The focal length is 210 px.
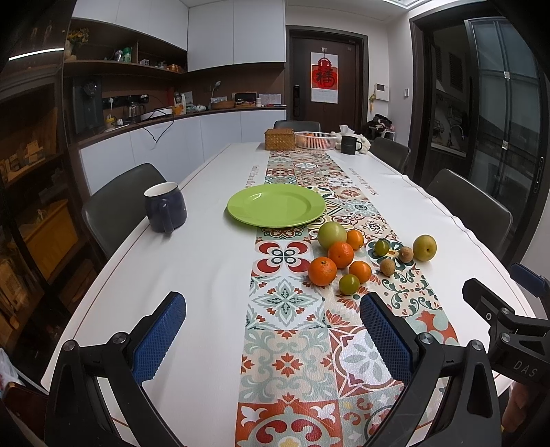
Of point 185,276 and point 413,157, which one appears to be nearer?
point 185,276

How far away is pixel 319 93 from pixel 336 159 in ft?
5.881

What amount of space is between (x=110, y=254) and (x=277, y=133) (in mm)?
935

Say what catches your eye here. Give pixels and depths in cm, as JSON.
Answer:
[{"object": "wicker box", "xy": [279, 139], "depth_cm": 101.3}, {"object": "black mug", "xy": [350, 144], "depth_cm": 98.5}, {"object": "patterned runner", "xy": [285, 344], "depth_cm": 21.4}, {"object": "dark blue mug", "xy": [165, 206], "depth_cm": 36.0}, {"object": "green apple", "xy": [331, 235], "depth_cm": 32.7}, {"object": "empty green plate", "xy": [275, 205], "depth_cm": 48.6}]

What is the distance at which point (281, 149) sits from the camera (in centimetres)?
104.6

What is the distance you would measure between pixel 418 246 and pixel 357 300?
0.163m

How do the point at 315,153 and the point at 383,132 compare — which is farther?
the point at 383,132

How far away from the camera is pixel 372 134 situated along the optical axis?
204.4 centimetres

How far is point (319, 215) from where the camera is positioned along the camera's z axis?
1.355 feet

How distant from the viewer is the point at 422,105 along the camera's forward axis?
1351mm

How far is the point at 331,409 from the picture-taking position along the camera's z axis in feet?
0.479

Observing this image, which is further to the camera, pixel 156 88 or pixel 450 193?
pixel 156 88

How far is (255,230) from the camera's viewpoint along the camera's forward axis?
1.348 feet

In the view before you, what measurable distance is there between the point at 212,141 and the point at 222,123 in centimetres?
22.1

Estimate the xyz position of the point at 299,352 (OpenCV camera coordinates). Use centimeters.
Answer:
(2.9, 13.0, 20.4)

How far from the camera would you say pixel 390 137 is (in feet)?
6.213

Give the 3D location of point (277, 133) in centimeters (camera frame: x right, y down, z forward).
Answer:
(2.4, -51.1, 99.7)

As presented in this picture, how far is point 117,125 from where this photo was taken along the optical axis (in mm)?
1002
